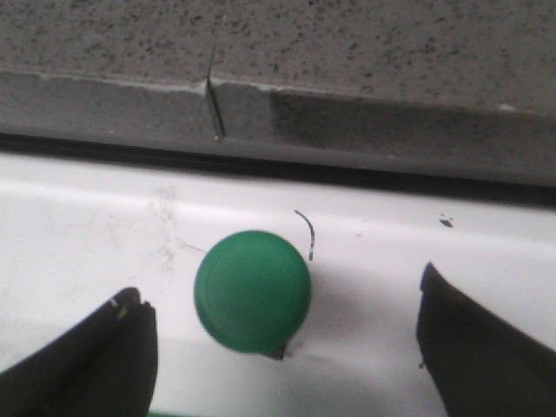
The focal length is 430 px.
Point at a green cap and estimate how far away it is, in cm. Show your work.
Pixel: (252, 292)
Edge pixels: (225, 346), (280, 236)
Size in the image = √((280 - 225)² + (346 - 236)²) = 123 px
Actual size ≈ 3.9 cm
Distance = focal length · actual size / size in the image = 430 · 3.9 / 123 = 13.6 cm
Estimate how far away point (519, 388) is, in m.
0.070
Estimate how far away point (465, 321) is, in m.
0.090
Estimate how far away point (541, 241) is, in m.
0.217
